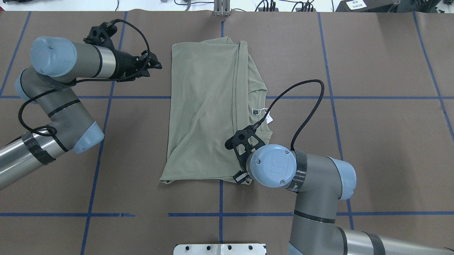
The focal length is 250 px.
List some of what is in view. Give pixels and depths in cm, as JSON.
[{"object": "aluminium frame post", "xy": [221, 7], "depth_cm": 99.2}]
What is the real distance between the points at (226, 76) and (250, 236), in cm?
55.2
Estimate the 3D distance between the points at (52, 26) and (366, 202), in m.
1.329
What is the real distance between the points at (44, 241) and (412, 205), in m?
1.115
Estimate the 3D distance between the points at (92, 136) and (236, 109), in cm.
46.3
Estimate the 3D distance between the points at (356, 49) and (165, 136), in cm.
80.4
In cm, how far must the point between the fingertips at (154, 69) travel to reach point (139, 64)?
11.0
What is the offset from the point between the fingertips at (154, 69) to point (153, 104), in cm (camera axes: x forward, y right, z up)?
11.4, -3.6, -9.8
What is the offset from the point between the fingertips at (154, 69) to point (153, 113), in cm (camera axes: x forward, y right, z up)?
9.7, -3.1, -13.2
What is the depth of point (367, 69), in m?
0.943
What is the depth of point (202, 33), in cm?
99.8
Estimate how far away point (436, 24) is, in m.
1.028
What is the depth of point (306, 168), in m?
0.452
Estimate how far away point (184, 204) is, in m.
0.765
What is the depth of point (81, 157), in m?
0.819
